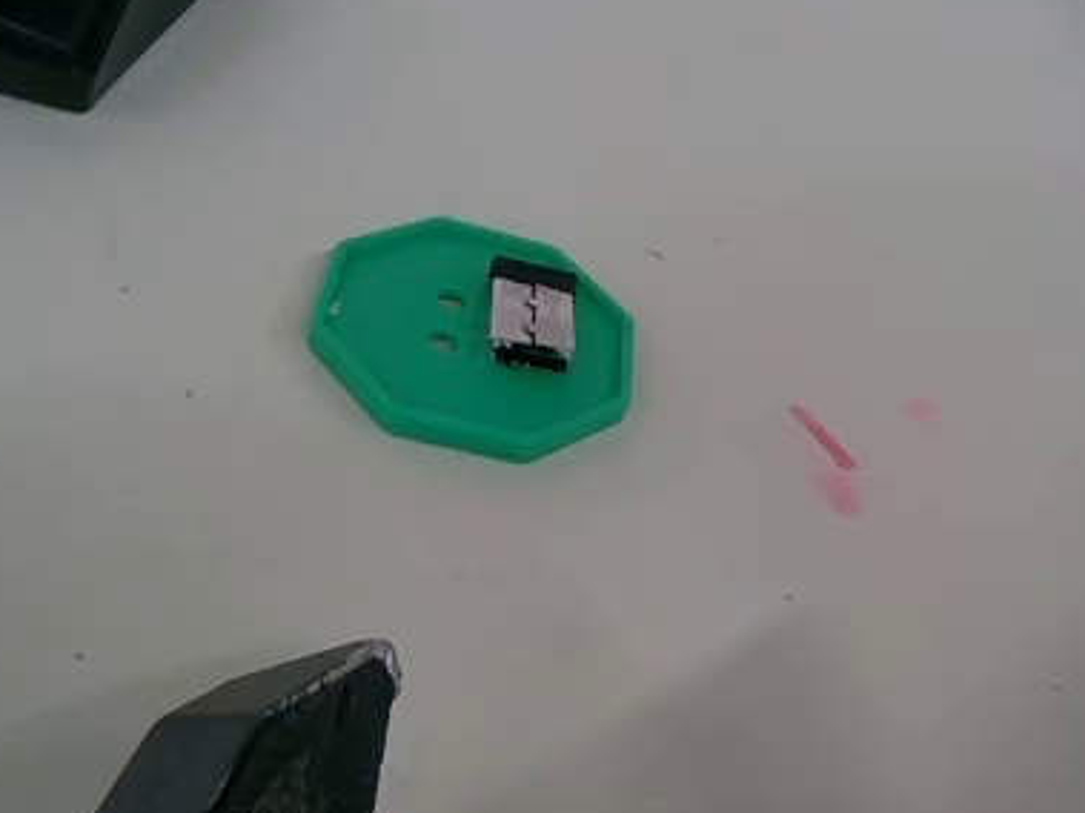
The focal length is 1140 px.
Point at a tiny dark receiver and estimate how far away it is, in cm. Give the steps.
Location: (531, 313)
Edges: (490, 314), (573, 314)
Size in the image = 573 - 490 = 83 px
Physical size ~ 1.2 cm
Distance = focal length * physical size / size in the image = 1140 * 1.2 / 83 = 16.5 cm
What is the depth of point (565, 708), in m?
0.127
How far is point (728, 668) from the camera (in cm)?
13.9
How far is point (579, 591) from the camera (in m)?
0.138
